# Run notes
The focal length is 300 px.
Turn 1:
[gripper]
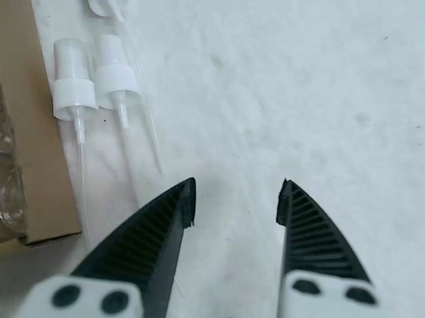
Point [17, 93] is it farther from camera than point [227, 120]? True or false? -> false
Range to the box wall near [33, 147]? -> about 144 mm
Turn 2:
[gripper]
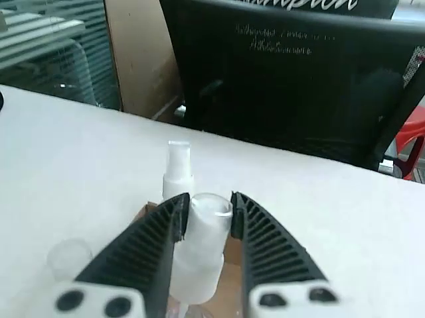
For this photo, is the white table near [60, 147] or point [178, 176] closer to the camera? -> point [178, 176]
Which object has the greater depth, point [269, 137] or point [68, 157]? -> point [269, 137]
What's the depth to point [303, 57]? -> about 485 mm
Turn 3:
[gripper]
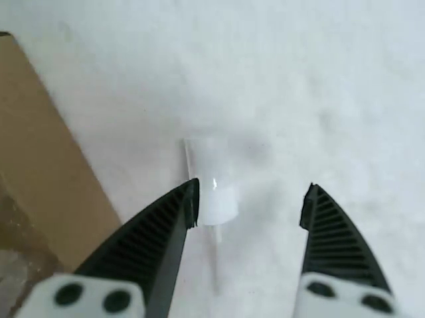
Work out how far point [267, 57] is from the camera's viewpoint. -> about 120 mm
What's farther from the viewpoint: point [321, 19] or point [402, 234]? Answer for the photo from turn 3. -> point [402, 234]
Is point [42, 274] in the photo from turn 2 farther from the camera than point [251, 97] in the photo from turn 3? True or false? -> true
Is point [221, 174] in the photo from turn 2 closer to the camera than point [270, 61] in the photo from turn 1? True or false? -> false
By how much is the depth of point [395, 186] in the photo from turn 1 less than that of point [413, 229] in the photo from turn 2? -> 183 mm
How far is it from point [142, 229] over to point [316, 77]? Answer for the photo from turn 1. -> about 140 mm
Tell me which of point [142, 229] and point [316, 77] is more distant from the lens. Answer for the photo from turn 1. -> point [316, 77]
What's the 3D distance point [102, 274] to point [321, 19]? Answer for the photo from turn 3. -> about 114 mm
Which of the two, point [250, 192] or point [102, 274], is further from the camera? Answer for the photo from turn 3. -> point [250, 192]
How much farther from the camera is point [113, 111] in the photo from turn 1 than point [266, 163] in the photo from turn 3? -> 45 mm
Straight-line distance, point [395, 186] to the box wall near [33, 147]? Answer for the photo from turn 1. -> about 195 mm
